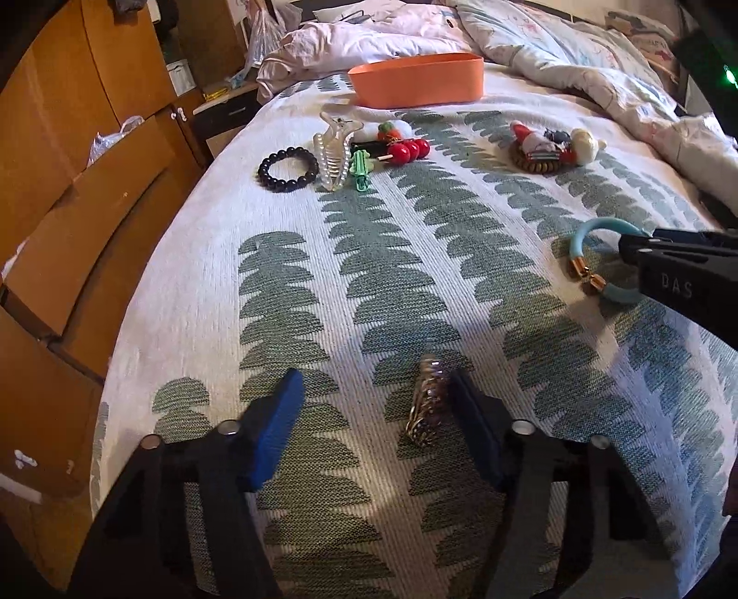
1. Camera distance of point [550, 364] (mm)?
112 millimeters
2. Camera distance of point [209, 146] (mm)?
1212 millimeters
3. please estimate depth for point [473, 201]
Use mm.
183 millimeters
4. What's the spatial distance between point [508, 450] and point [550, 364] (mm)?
66 millimeters
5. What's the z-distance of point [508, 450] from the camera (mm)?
66 millimeters
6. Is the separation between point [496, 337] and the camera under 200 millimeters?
yep
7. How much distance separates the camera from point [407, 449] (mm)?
99 millimeters
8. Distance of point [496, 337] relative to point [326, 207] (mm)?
149 millimeters
